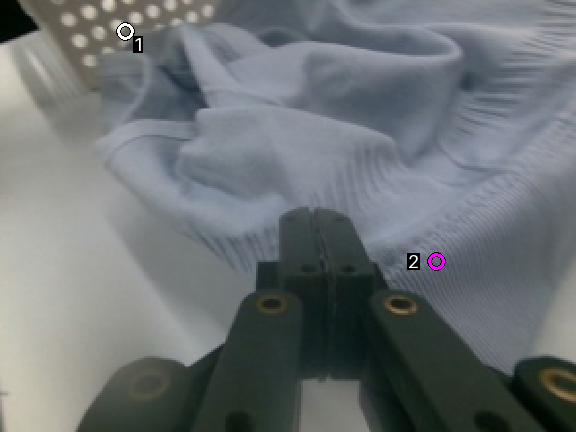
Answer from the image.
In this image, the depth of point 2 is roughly 103mm.
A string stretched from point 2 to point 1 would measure 295mm.
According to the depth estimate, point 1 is 294mm from the camera.
